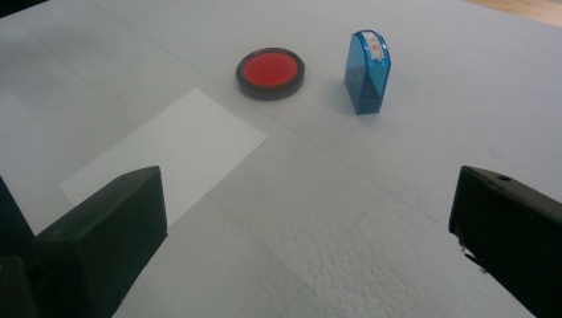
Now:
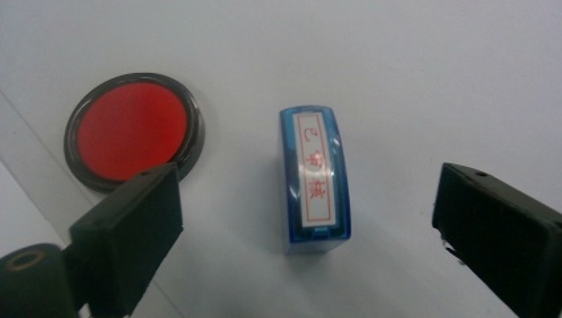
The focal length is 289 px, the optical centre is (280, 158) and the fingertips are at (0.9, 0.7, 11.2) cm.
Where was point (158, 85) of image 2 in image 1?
[283, 53]
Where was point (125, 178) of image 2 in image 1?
[266, 85]
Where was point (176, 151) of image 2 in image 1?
[292, 78]
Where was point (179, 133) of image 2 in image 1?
[293, 72]
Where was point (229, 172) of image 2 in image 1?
[320, 88]
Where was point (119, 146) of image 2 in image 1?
[265, 75]
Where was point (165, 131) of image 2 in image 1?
[285, 71]
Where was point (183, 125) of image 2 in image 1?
[295, 69]
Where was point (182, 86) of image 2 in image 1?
[295, 54]
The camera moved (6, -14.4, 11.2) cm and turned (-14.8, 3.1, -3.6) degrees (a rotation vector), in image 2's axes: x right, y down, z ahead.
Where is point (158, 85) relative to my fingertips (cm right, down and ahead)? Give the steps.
In image 1: (283, 53)
Lens distortion: small
With the camera's turn undone = (283, 53) rotated by (14.8, -3.1, 3.6) degrees = (277, -43)
Parallax in y = -43 − 85 = -128 px
Pixels from centre = -43 − 158 = -201 px
Depth = (focal length × move down − pixels from centre × move ahead) ÷ parallax = (289 × (-14.4) − (-201) × 11.2) ÷ (-128) = (-4161.6 − (-2251.2)) ÷ (-128) = -1910.4 ÷ (-128) = 14.9 cm
Right of the camera = (x − centre x) × depth ÷ focal length = (158 − 280) × 14.9 ÷ 289 = -6.3 cm
Down from the camera = (y − centre y) × depth ÷ focal length = (85 − 158) × 14.9 ÷ 289 = -3.8 cm
From the fingertips = (right, down, depth) − fingertips = (-6.3, -3.8, 14.9) − (0.9, 0.7, 11.2) = (-7.2, -4.5, 3.7) cm
Is that point where the fingertips would close? no
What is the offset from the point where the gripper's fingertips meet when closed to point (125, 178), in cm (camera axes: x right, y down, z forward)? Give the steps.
In image 1: (266, 85)
Lens distortion: small
With the camera's turn undone = (266, 85) rotated by (14.8, -3.1, 3.6) degrees = (255, -4)
Parallax in y = -4 − 178 = -182 px
Pixels from centre = -4 − 158 = -162 px
Depth = (focal length × move down − pixels from centre × move ahead) ÷ parallax = (289 × (-14.4) − (-162) × 11.2) ÷ (-182) = (-4161.6 − (-1814.4)) ÷ (-182) = -2347.2 ÷ (-182) = 12.9 cm
Right of the camera = (x − centre x) × depth ÷ focal length = (125 − 280) × 12.9 ÷ 289 = -6.9 cm
Down from the camera = (y − centre y) × depth ÷ focal length = (178 − 158) × 12.9 ÷ 289 = 0.9 cm
From the fingertips = (right, down, depth) − fingertips = (-6.9, 0.9, 12.9) − (0.9, 0.7, 11.2) = (-7.8, 0.2, 1.7) cm
Is that point where the fingertips would close? no
